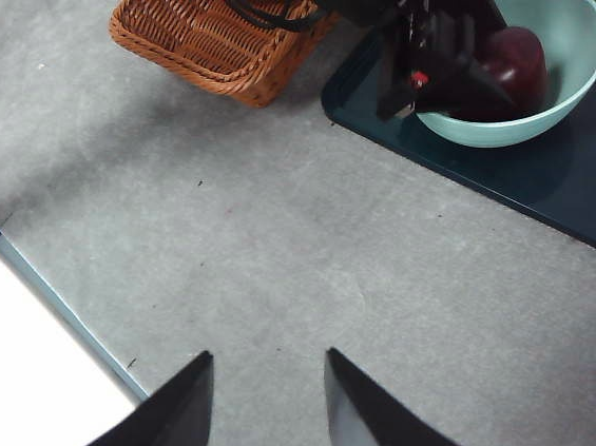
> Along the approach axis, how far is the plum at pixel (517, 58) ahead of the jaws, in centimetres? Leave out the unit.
20.1
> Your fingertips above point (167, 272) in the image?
no
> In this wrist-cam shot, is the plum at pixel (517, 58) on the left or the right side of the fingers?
right
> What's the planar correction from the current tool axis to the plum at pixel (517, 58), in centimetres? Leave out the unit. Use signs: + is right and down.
14.8, -7.7
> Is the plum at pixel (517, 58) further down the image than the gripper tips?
no
